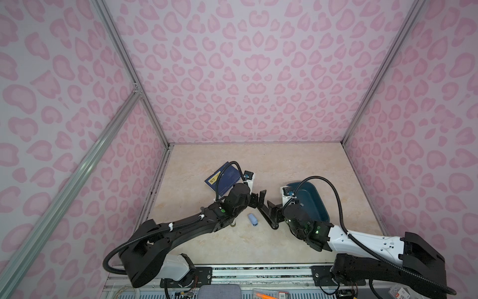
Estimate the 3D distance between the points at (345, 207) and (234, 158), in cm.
65.7
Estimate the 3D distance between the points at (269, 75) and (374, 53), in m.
0.48
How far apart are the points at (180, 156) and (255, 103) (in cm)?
57.1
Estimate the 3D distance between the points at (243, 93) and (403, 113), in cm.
74.5
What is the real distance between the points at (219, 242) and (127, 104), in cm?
75.4
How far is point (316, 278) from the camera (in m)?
0.74
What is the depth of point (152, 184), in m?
1.10
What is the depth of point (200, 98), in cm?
102.6
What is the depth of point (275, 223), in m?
0.85
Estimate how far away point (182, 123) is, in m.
1.15
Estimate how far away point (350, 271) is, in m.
0.61
